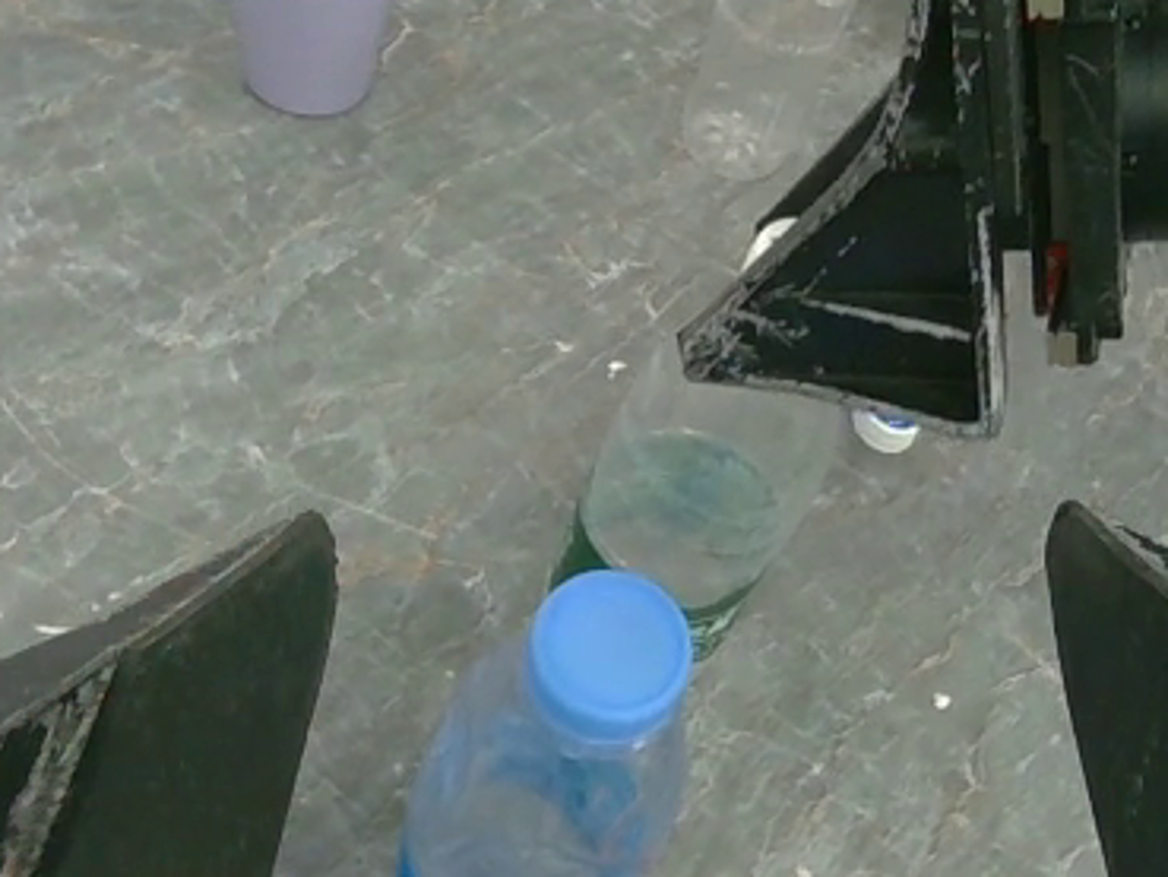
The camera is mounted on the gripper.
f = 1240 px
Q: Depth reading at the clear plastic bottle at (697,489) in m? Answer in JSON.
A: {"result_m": 0.344}
